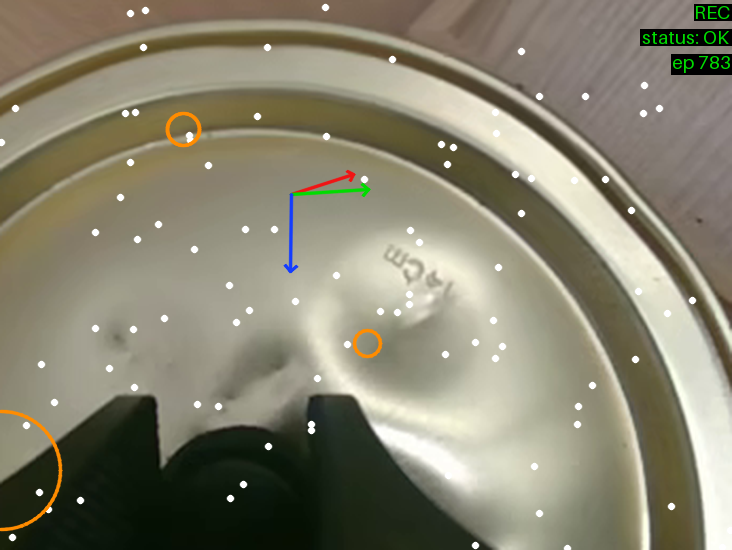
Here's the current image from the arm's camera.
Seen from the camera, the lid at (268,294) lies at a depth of 5.7 inches.
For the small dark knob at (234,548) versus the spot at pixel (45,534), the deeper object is the small dark knob at (234,548).
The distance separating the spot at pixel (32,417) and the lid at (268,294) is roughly 1.8 inches.
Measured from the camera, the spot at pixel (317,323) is 5.7 inches away.
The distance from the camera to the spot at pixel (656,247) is 5.6 inches.
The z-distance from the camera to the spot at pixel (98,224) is 5.7 inches.
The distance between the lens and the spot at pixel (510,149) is 5.5 inches.
